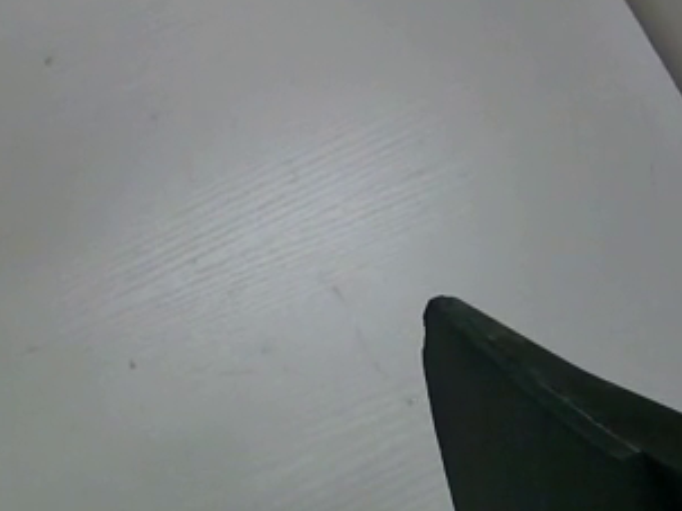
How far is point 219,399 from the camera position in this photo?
39.9 centimetres

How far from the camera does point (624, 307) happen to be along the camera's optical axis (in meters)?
0.422

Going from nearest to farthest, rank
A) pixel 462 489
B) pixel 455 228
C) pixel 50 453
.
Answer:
pixel 462 489 < pixel 50 453 < pixel 455 228

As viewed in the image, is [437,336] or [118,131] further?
[118,131]

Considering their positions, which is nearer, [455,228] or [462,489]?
[462,489]

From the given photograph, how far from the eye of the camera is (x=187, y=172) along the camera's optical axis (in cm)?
41.2

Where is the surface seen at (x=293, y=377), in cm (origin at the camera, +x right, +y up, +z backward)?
(-2.2, -5.4, -40.3)

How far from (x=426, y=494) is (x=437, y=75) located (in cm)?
19.1

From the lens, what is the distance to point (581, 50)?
0.438 metres

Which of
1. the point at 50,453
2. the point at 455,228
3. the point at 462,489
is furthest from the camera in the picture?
the point at 455,228

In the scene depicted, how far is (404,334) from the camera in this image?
41.1cm

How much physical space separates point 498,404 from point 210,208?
0.307m

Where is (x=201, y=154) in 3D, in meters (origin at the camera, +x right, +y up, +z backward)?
(-0.066, 0.048, -0.414)

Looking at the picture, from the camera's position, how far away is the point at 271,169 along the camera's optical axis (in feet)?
1.364

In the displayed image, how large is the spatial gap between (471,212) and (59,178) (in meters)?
0.192

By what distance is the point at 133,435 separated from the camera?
0.393 metres

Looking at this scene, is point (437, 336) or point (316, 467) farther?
point (316, 467)

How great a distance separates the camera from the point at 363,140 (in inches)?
16.60

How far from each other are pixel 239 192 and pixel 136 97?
68 millimetres

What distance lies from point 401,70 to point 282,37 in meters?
0.059

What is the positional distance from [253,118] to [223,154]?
0.022 meters

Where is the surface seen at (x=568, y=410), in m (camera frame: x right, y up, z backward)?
(0.023, -0.016, -0.099)

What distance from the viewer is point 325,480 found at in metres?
0.398
